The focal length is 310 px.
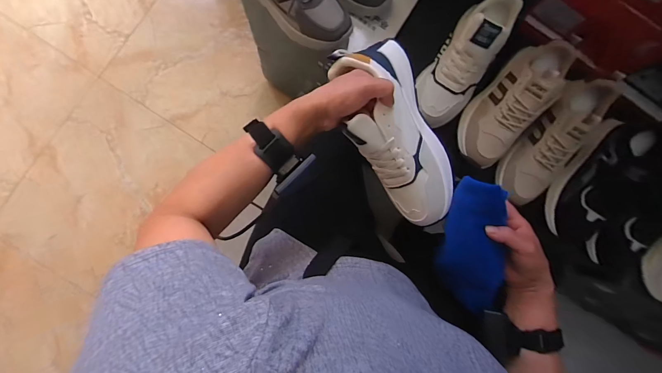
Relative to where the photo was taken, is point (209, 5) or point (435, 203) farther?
point (209, 5)

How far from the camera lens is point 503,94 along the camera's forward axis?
22.31 inches

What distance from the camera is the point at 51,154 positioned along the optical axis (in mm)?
1016

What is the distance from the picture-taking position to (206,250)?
0.26 meters

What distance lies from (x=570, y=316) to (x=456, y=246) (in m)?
0.98

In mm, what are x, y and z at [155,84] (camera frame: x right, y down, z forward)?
(-586, -339, 1050)

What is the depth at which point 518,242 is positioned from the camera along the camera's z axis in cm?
40.0

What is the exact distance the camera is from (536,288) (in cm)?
41.5

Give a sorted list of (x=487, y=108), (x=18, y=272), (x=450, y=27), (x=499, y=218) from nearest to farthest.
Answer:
(x=499, y=218) < (x=487, y=108) < (x=450, y=27) < (x=18, y=272)

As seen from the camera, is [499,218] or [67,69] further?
[67,69]

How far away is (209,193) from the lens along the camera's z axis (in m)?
0.33

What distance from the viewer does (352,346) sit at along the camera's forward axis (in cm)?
21.5

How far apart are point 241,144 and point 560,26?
1.994 feet

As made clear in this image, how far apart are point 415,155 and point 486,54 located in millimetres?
267

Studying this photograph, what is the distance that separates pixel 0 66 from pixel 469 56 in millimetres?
1379

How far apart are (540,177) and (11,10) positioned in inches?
62.39

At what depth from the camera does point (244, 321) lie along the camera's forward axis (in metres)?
0.17

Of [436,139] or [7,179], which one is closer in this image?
[436,139]

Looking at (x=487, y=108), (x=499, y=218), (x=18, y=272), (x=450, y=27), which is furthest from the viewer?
(x=18, y=272)

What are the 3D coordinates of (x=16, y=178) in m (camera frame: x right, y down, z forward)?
(-1.004, -0.026, 1.001)

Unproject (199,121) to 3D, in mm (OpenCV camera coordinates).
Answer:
(-445, -218, 1059)

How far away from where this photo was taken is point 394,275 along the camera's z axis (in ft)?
1.48

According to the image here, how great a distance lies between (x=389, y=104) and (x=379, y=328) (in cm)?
26.3
